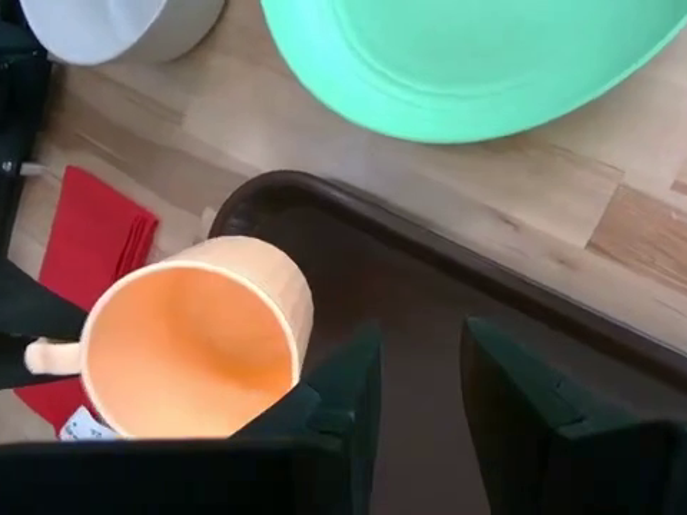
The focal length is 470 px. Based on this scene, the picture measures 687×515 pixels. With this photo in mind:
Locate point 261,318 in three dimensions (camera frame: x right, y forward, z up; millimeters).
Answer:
(-38, 216, -28)

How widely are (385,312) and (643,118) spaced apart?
6.97 inches

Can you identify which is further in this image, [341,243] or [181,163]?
[181,163]

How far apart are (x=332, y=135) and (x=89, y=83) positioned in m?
0.256

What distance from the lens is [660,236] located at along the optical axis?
0.728ft

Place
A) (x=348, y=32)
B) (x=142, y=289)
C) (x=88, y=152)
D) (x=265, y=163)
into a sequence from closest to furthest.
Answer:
(x=142, y=289) < (x=348, y=32) < (x=265, y=163) < (x=88, y=152)

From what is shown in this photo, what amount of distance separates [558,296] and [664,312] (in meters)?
0.056

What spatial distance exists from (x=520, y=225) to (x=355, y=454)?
0.721 ft

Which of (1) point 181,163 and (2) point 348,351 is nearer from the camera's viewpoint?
(2) point 348,351

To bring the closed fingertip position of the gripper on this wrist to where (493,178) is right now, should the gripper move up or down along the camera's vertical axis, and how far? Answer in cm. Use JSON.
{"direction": "up", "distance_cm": 6.4}

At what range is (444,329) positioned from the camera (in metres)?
0.275

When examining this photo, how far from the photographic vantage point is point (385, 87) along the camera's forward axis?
0.275m

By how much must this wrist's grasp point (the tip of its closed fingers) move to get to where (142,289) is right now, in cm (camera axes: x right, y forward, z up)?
(-10.2, 9.1, 0.5)

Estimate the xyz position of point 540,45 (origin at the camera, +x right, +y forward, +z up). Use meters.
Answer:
(0.105, 0.238, 0.113)

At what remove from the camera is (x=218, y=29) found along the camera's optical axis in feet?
1.146

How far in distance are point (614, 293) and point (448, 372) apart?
103mm

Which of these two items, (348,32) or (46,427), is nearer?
(348,32)

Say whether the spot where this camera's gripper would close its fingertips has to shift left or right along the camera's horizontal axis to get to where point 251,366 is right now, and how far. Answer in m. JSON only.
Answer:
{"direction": "left", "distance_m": 0.062}

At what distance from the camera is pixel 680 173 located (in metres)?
0.217

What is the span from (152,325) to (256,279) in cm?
6.4

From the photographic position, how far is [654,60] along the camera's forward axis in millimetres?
219

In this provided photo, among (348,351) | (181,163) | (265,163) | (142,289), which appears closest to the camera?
(348,351)

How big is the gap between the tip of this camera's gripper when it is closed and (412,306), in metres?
0.177

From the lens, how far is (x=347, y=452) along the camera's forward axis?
5.7 cm

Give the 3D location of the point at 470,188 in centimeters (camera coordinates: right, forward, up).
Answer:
(7.4, 26.6, 4.0)

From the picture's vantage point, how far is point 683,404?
8.58 inches

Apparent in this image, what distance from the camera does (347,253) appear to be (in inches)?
11.91
